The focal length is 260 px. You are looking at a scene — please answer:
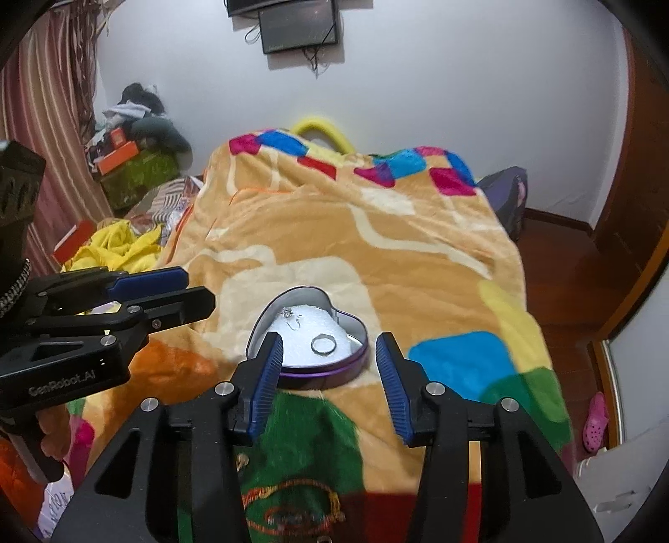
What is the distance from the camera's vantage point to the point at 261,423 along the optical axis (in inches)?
2.82

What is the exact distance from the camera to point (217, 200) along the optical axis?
1.841 ft

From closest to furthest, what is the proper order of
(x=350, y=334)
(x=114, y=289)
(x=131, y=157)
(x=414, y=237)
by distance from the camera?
(x=114, y=289) → (x=350, y=334) → (x=414, y=237) → (x=131, y=157)

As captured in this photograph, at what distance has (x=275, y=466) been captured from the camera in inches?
5.88

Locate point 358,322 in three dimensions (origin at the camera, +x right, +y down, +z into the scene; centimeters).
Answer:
(2.7, 3.9, 21.4)

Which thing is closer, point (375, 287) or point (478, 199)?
point (375, 287)

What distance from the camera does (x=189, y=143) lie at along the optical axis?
1427 millimetres

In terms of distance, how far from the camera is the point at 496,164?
1.156 metres

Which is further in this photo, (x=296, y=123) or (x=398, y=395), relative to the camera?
(x=296, y=123)

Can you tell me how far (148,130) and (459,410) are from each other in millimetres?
1830

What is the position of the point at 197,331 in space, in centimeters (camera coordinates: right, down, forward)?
(-13.9, 6.0, 25.1)

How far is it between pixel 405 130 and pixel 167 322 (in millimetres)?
1430

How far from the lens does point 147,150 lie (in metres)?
1.212

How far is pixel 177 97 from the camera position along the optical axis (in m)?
1.176

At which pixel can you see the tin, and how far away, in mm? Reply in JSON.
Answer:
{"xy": [259, 321], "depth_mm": 221}

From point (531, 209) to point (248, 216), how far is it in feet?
5.816

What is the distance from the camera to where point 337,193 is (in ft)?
1.704

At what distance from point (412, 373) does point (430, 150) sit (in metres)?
0.722
